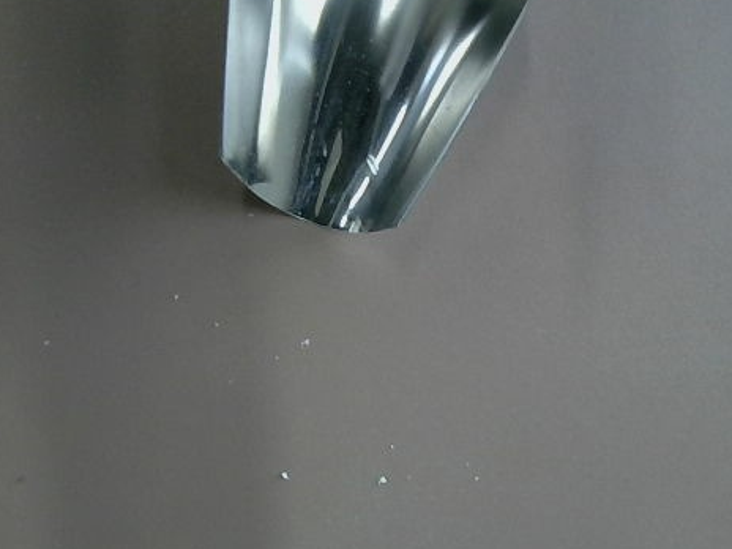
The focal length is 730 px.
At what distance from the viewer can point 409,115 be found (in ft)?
0.838

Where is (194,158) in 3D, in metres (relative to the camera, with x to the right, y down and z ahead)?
(-0.065, -0.044, 0.285)

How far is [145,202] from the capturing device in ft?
0.944

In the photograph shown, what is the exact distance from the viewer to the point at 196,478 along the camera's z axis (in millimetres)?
298

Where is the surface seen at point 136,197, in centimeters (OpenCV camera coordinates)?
(-8.7, -2.9, 28.8)

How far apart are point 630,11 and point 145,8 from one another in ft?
0.589

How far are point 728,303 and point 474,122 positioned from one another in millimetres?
123

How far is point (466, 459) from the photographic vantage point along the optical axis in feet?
0.953

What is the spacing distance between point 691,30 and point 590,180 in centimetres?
6.6

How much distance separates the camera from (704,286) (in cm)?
27.8

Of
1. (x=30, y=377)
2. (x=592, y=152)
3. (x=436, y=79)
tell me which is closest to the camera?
(x=436, y=79)

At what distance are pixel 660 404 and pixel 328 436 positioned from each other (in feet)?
0.438

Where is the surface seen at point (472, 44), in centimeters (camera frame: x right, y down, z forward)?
(3.6, -7.6, 24.4)

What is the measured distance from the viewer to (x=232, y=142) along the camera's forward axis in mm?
260

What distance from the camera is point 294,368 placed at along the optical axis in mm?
291

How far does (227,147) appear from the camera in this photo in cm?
26.0

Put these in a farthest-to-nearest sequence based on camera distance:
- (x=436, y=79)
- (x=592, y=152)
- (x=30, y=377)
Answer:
(x=30, y=377), (x=592, y=152), (x=436, y=79)

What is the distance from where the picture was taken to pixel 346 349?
0.948ft

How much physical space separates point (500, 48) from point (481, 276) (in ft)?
0.284

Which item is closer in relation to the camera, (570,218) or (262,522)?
(570,218)

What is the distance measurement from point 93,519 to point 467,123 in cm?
21.8

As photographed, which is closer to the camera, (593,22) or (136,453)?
(593,22)

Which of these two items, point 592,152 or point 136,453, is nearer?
point 592,152
